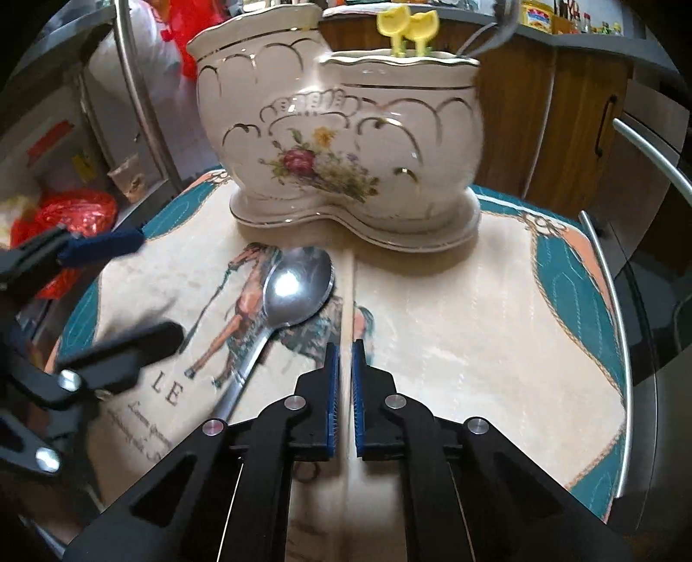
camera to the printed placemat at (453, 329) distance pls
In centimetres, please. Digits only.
13.0
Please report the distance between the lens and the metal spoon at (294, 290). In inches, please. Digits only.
5.6
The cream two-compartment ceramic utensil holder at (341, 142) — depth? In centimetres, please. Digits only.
11.1
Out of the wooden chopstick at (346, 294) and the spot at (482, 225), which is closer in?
wooden chopstick at (346, 294)
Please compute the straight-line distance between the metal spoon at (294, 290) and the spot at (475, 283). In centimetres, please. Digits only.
10.5
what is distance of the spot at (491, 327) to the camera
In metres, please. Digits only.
0.127
